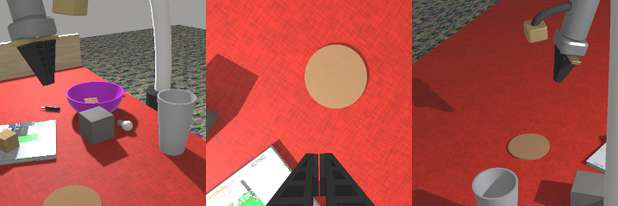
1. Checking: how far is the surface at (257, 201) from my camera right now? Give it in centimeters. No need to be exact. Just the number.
26
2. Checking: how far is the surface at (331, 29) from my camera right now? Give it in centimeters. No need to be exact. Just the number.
26
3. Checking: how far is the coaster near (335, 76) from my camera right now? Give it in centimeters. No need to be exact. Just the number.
26
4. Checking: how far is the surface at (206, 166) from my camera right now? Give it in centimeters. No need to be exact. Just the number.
26
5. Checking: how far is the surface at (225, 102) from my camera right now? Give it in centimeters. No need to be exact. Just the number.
26
